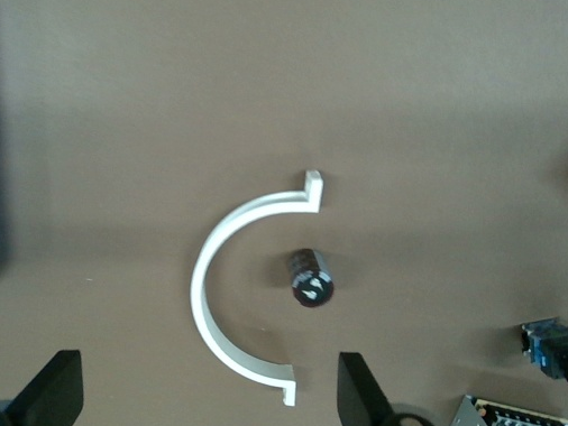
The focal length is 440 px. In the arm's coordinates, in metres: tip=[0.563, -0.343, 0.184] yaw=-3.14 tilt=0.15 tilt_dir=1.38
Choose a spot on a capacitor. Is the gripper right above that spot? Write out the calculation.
Capacitor: pixel (311, 276)
Where the gripper would land: (230, 233)
Offset right in the image: about 0.059 m
Offset up in the image: about -0.019 m
Image right, in the arm's axes = (cos(yaw), sin(yaw)) = (cos(-3.14), sin(-3.14)) = (-1.000, -0.002)
Image up, in the arm's axes = (-sin(yaw), cos(yaw)) = (0.002, -1.000)
Move = offset right * image right + offset up * image up = 0.059 * (-1.000, -0.002) + (-0.019) * (0.002, -1.000) = (-0.059, 0.019) m
New position = tip + move = (0.563, -0.343) + (-0.059, 0.019) = (0.504, -0.324) m
Length of the move = sqrt((-0.059)^2 + 0.019^2) = 0.062 m
Lined up (within 0.02 m)? 0.062 >= 0.02, so no
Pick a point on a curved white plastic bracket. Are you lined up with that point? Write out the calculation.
Curved white plastic bracket: pixel (199, 287)
Where the gripper would land: (230, 233)
Offset right in the image: about -0.024 m
Offset up in the image: about -0.037 m
Image right, in the arm's axes = (cos(yaw), sin(yaw)) = (cos(-3.14), sin(-3.14)) = (-1.000, -0.002)
Image up, in the arm's axes = (-sin(yaw), cos(yaw)) = (0.002, -1.000)
Move = offset right * image right + offset up * image up = -0.024 * (-1.000, -0.002) + (-0.037) * (0.002, -1.000) = (0.024, 0.037) m
New position = tip + move = (0.563, -0.343) + (0.024, 0.037) = (0.587, -0.306) m
Length of the move = sqrt(0.024^2 + 0.037^2) = 0.044 m
Lined up (within 0.02 m)? 0.044 >= 0.02, so no
